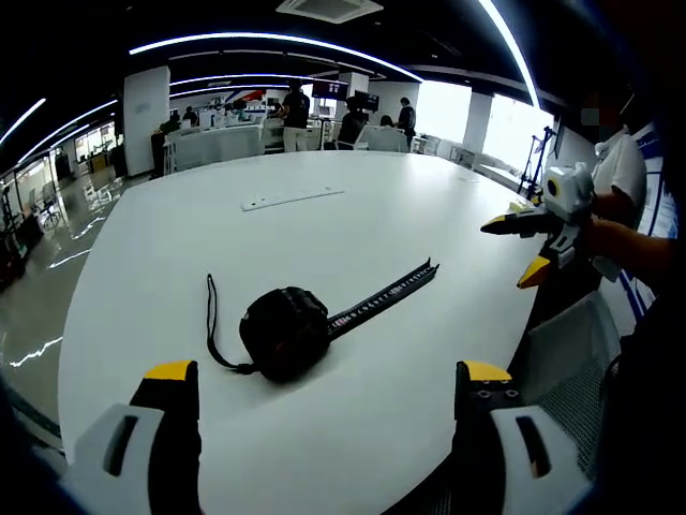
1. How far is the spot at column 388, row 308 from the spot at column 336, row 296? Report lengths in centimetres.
Around 7.5 cm.
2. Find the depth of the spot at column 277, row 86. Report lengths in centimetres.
Around 504.8 cm.
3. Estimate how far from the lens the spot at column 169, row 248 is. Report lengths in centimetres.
It's roughly 35.2 cm from the lens.
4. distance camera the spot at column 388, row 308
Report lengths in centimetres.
It's 30.1 cm away.
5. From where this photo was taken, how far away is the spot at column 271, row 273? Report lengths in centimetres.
Depth: 33.4 cm.
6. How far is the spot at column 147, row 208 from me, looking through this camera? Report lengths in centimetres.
The camera is 48.4 cm from the spot at column 147, row 208.
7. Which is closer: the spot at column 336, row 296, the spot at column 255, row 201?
That's the spot at column 336, row 296.
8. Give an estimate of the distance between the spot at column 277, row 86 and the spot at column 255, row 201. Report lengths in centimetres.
That's roughly 687.0 cm.
